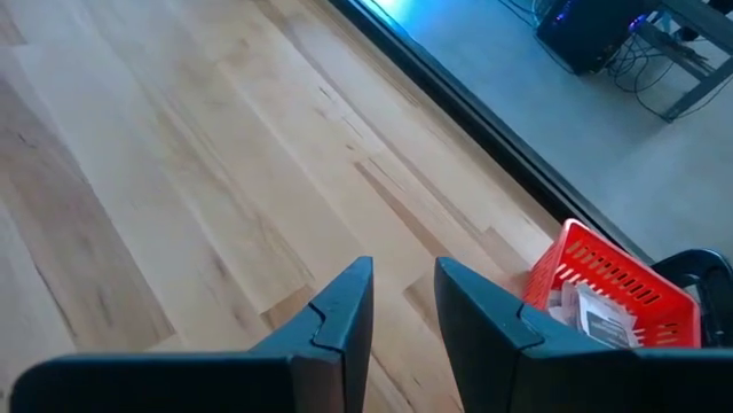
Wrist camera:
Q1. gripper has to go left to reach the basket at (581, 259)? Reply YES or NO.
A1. NO

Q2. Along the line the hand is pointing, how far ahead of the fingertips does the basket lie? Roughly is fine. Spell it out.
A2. seventeen centimetres

